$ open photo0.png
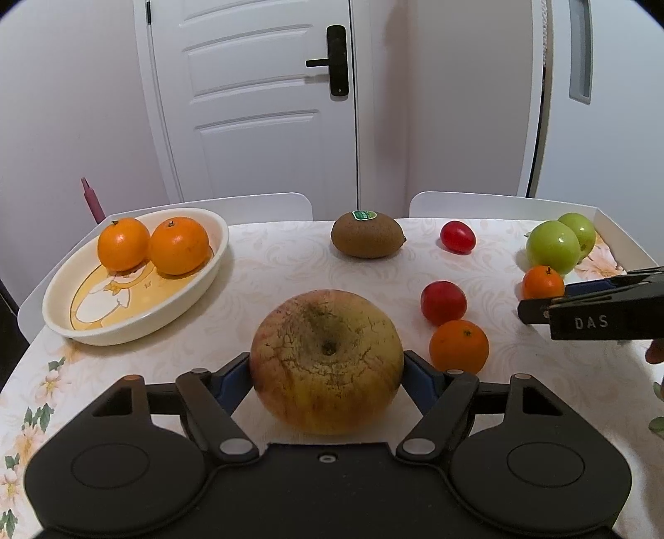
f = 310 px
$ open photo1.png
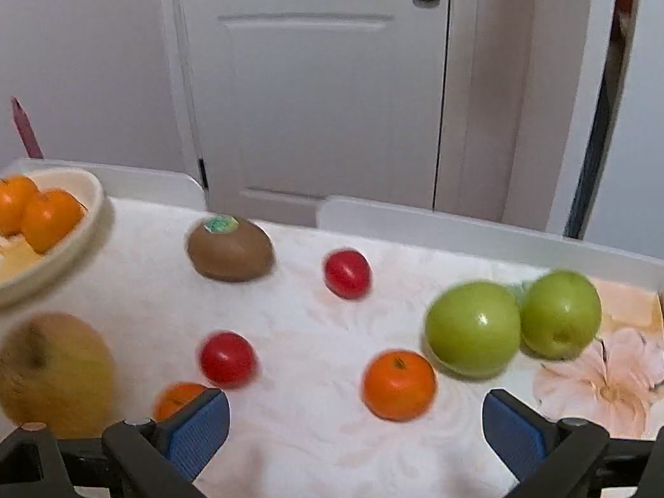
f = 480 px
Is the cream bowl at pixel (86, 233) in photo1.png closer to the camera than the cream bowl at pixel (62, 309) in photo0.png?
No.
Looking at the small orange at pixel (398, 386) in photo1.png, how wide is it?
Roughly 3.9 centimetres.
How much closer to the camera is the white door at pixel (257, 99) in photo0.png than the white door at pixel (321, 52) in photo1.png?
15.0 centimetres.
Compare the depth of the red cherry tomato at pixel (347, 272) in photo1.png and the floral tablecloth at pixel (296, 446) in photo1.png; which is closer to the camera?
The floral tablecloth.
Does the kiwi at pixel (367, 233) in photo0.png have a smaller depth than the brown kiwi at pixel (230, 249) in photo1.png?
Yes.
